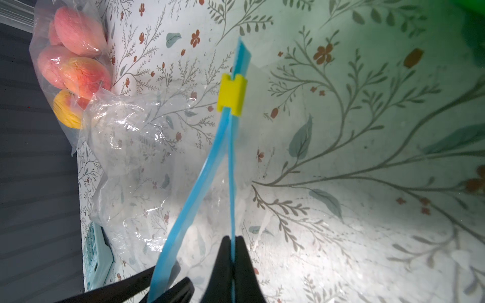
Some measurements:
(1) is the round pink peach @ (x=54, y=56) left of the jaws
Solution: yes
(2) How far do you have to raise or lower the gripper, in its own frame, to point straight at the round pink peach @ (x=54, y=56)? In mm, please.
Solution: 91 mm up
(3) Measured only along the gripper's pointing direction, how far away from the fingertips is the round pink peach @ (x=54, y=56)? In mm, please.
Solution: about 266 mm
